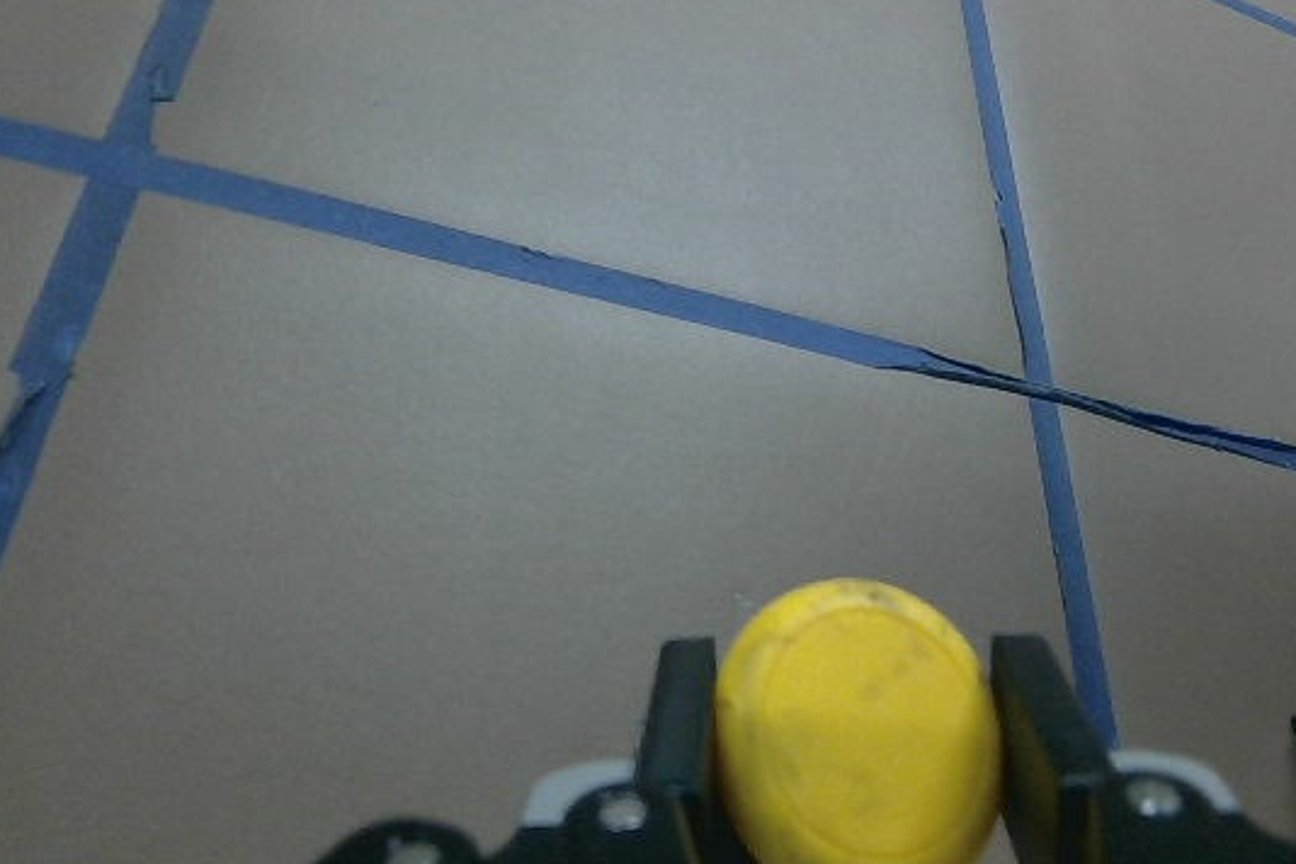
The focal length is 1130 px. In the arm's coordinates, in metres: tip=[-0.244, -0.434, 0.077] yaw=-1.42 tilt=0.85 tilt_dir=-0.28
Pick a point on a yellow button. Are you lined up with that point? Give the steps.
Yellow button: pixel (857, 729)
Spot straight below the gripper: (850, 707)
Offset right in the picture ≈ -0.011 m
Offset up in the picture ≈ -0.010 m
Picture right, in the arm's axes = (cos(yaw), sin(yaw)) = (cos(-1.42), sin(-1.42)) = (0.150, -0.989)
Picture up, in the arm's axes = (-sin(yaw), cos(yaw)) = (0.989, 0.150)
Move = offset right · picture right + offset up · picture up = -0.011 · (0.150, -0.989) + (-0.010) · (0.989, 0.150) = (-0.012, 0.009) m
New position = tip + move = (-0.244, -0.434) + (-0.012, 0.009) = (-0.256, -0.425) m
Distance to move = √((-0.012)² + 0.009²) = 0.015 m
Lined up (within 0.02 m)? 0.015 < 0.02, so yes
